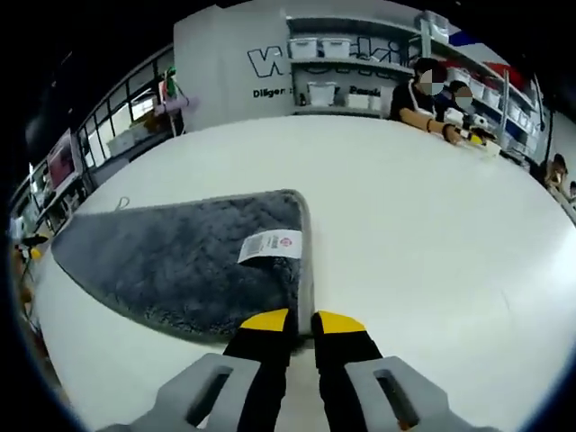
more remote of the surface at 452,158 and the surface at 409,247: The surface at 452,158
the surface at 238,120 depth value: 2322 mm
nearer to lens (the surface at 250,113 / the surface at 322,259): The surface at 322,259
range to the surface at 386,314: 112 mm
